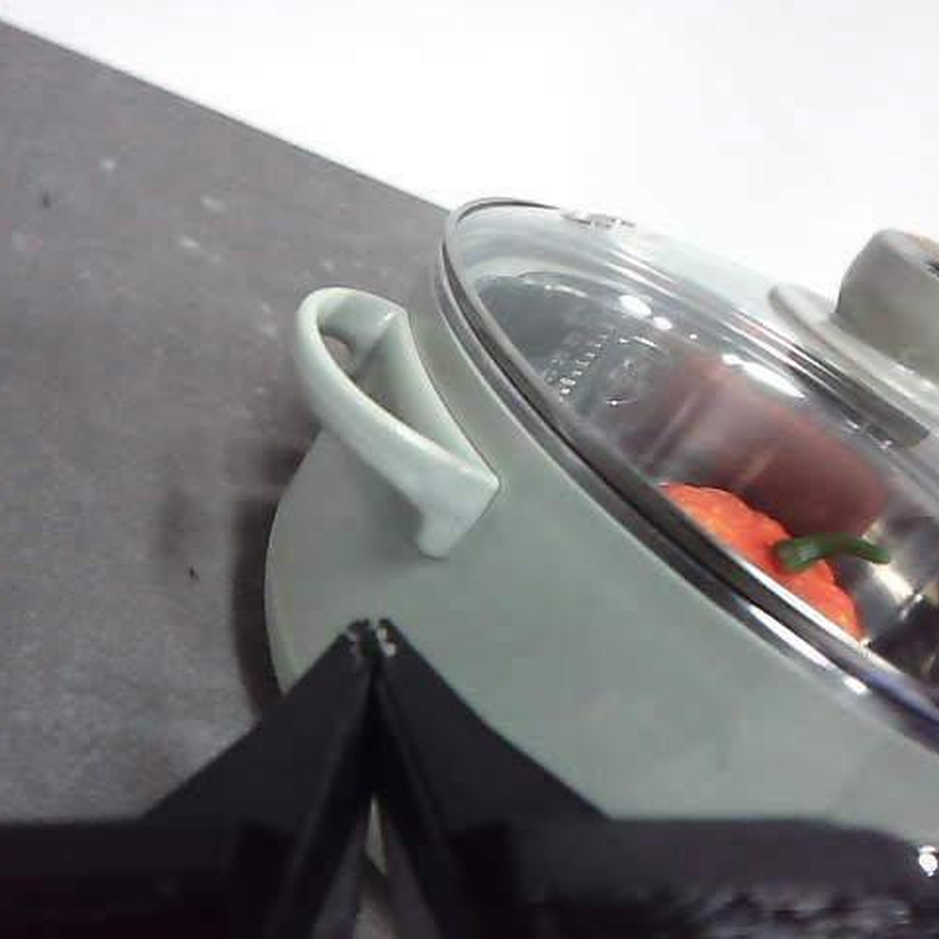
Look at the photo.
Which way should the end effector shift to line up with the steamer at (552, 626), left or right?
Right, I think.
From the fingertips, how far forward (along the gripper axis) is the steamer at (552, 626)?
Approximately 5.4 centimetres.
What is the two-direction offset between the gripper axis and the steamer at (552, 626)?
You'd move 3.6 centimetres to the right and 2.3 centimetres down.
